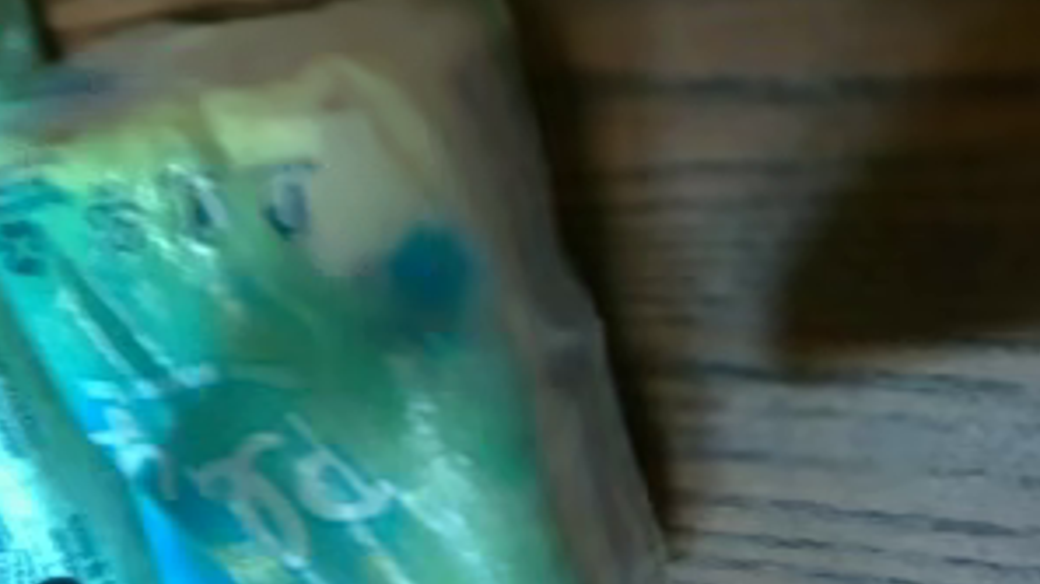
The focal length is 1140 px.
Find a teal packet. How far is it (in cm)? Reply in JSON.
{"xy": [257, 201], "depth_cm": 8.9}
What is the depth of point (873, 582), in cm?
11.5
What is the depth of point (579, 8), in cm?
9.9
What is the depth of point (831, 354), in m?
0.10
